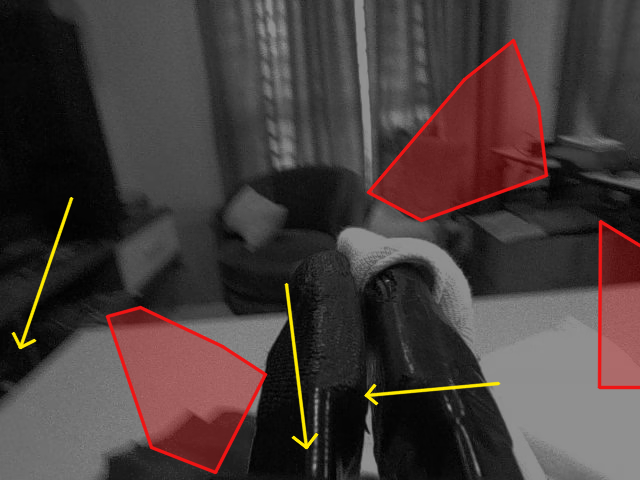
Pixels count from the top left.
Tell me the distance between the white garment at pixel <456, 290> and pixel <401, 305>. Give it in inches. 0.7 in
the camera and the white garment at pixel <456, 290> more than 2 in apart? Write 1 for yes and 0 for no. 1
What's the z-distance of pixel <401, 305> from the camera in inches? 2.8 in
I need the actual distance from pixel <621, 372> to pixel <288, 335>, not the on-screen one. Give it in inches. 20.8 in
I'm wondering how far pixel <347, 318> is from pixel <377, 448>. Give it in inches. 0.8 in
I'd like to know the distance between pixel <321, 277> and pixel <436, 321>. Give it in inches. 0.9 in
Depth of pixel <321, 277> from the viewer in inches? 3.1 in
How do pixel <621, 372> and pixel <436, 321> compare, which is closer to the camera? pixel <436, 321>
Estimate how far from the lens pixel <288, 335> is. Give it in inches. 2.7 in
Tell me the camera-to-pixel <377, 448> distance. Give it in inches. 2.6 in
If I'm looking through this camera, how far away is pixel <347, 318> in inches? 2.7 in
